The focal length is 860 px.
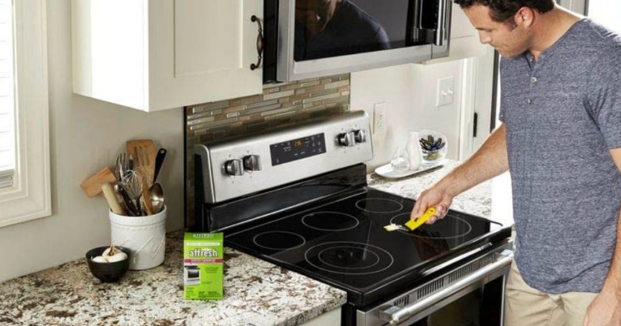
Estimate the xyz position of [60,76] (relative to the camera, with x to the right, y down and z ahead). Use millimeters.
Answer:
(-574, -198, 1961)

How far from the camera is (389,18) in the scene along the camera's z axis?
237 cm

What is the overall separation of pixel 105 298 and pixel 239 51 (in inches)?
24.8

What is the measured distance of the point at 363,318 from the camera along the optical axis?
6.36 ft

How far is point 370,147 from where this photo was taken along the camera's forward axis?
8.92 ft

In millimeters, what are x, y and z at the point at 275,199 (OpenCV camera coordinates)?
(-98, 104, 2422)

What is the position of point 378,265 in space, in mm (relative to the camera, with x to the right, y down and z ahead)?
(166, 252, 2112)

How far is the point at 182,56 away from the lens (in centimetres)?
184

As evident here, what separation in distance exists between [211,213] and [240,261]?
19 cm

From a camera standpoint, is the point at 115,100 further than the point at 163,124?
No

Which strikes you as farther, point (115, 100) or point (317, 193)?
point (317, 193)

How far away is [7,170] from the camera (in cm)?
190

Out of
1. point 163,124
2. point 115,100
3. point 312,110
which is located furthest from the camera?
point 312,110

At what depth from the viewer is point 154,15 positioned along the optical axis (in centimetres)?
175

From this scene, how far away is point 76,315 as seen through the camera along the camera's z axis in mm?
1789

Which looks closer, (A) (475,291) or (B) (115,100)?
(B) (115,100)

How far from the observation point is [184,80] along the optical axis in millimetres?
1852

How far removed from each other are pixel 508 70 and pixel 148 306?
101cm

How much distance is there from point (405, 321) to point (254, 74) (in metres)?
0.68

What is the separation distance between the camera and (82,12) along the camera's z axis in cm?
192

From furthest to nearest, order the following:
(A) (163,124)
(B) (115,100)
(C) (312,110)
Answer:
(C) (312,110)
(A) (163,124)
(B) (115,100)

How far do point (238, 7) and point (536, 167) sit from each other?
0.78 metres

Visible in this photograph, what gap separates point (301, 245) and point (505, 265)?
566mm
